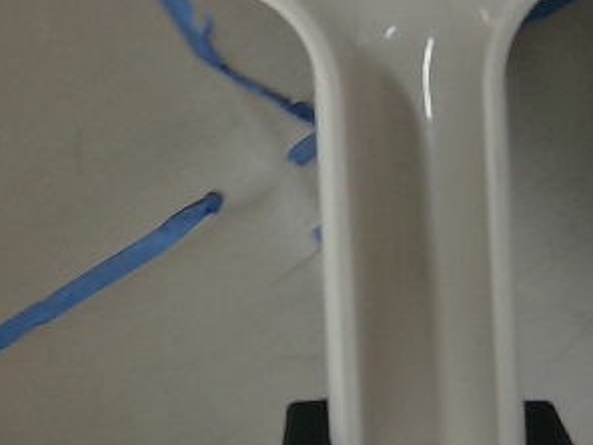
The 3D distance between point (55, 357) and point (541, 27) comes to 25.0cm.
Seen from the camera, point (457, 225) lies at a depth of 14.5cm.
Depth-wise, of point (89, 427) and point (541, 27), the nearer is point (541, 27).
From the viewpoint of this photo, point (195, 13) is 36.8cm away.
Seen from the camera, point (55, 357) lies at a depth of 41.9cm.
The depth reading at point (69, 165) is 39.3cm.
